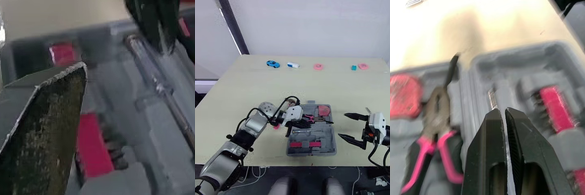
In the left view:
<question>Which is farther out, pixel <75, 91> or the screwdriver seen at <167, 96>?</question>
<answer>screwdriver seen at <167, 96></answer>
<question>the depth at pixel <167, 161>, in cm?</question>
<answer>23.2</answer>
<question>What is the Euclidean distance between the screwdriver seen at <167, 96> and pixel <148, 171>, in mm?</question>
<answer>60</answer>
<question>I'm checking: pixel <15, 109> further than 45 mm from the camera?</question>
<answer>Yes</answer>
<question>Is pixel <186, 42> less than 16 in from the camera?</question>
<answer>Yes</answer>
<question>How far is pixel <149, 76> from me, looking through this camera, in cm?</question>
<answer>28.5</answer>
